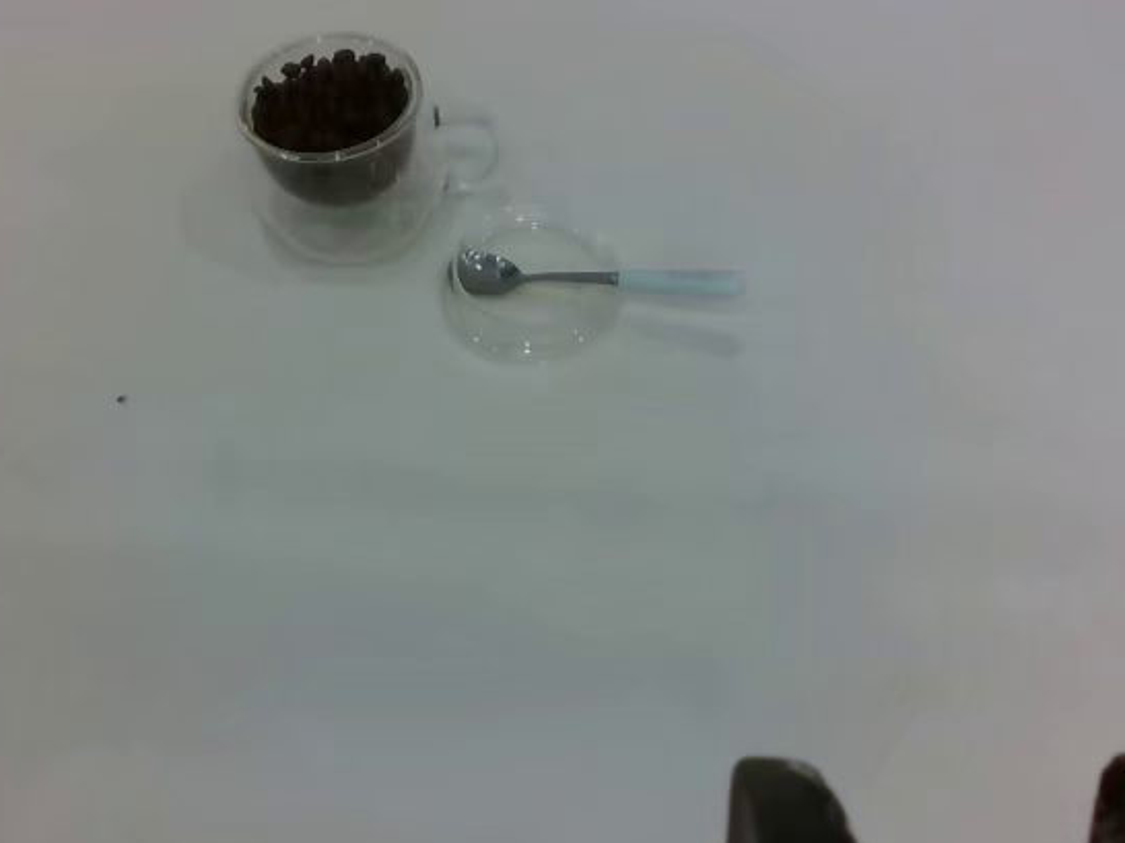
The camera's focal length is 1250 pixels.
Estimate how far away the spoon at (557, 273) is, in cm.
59.4
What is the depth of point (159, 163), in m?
0.66
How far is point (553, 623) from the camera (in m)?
0.51
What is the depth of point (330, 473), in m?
0.56
